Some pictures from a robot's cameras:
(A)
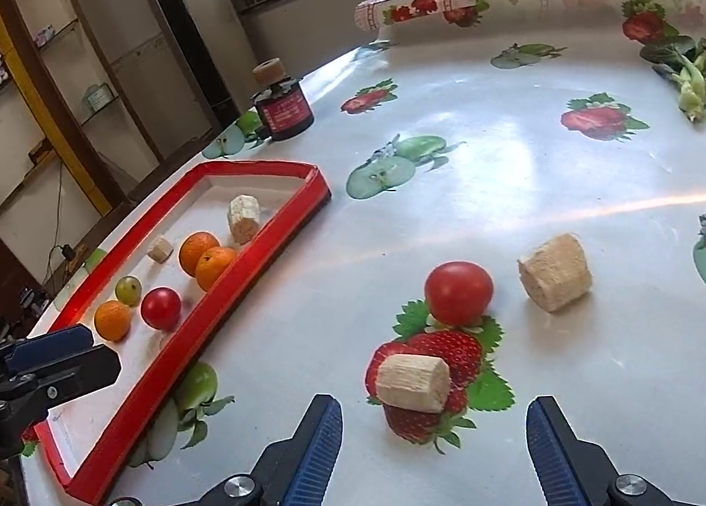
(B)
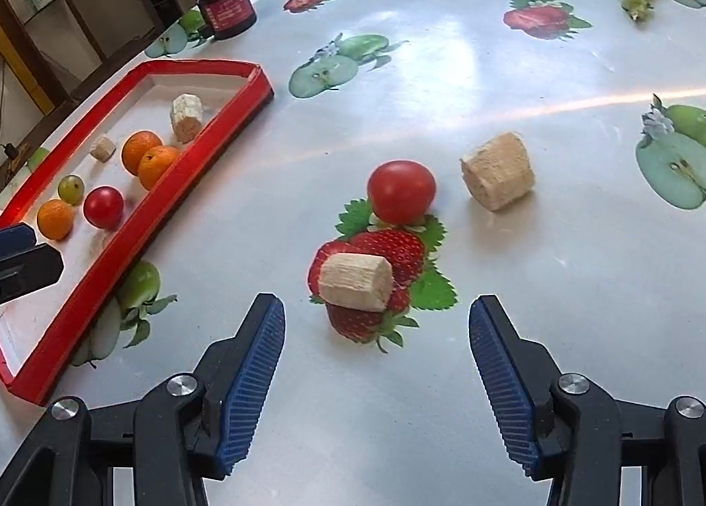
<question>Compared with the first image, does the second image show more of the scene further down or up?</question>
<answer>down</answer>
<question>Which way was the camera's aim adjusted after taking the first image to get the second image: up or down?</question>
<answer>down</answer>
